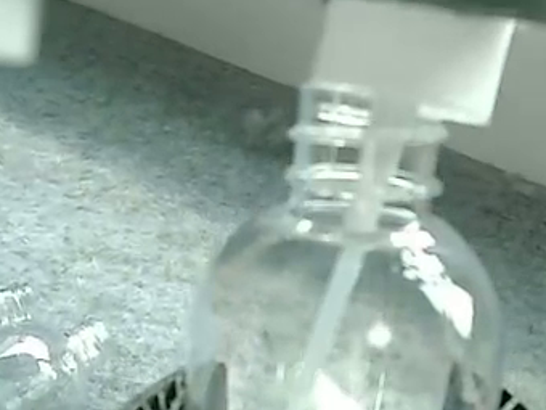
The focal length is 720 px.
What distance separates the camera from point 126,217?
1.191 ft

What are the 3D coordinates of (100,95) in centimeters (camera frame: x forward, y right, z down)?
(47.2, -11.0, -6.9)

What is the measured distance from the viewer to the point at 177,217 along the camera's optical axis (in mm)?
370

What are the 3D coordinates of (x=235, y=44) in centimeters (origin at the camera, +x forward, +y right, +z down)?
(53.6, -2.7, -11.7)

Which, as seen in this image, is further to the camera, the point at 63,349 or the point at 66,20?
the point at 66,20

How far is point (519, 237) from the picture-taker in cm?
39.4

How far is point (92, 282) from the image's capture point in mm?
320

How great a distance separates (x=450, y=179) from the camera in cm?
44.1

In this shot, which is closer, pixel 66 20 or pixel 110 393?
pixel 110 393

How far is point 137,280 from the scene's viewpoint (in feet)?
1.063

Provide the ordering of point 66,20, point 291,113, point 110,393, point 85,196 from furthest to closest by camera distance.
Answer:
1. point 66,20
2. point 291,113
3. point 85,196
4. point 110,393

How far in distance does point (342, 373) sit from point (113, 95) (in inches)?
16.10

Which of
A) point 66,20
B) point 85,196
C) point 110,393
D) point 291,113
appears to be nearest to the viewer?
point 110,393

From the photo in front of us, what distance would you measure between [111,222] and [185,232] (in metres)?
0.036

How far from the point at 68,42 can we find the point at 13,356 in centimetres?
31.3

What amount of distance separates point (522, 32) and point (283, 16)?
16.4cm

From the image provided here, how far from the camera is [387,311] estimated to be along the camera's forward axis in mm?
90

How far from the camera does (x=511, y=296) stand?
1.148ft

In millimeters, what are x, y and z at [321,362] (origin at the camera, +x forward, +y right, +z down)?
(92, 6, 20)

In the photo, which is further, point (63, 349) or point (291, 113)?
point (291, 113)

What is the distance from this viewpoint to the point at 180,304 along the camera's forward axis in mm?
315

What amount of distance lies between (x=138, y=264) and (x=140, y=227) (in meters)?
0.029

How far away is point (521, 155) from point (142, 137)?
9.28 inches
